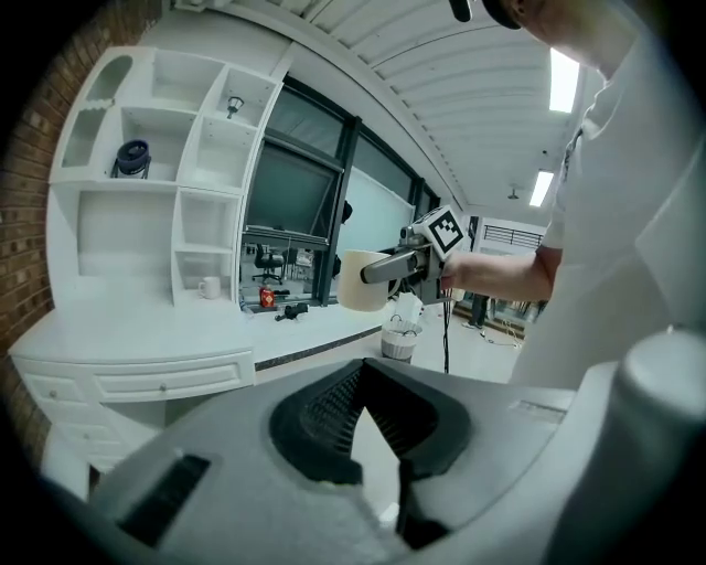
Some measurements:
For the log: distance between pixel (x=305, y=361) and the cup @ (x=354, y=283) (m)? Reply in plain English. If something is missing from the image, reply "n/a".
Roughly 1.50 m.
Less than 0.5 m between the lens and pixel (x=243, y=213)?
Nope
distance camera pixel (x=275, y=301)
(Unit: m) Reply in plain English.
That's 1.57 m.
